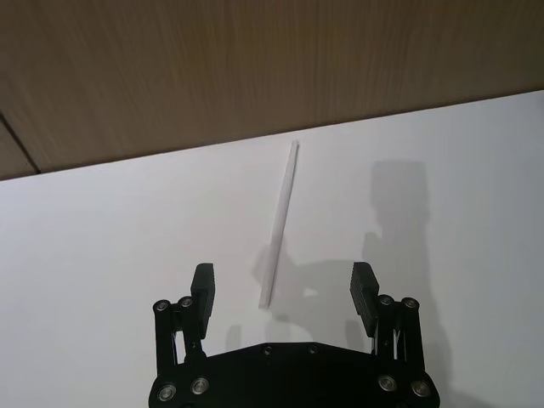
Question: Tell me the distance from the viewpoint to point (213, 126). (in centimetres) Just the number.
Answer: 39.1

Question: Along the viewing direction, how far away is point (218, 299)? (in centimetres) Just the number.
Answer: 25.3

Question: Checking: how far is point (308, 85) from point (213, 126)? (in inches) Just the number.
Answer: 4.7

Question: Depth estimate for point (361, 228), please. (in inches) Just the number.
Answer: 11.6

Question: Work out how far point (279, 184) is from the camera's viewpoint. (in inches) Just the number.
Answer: 13.6

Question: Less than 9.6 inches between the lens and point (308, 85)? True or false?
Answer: False

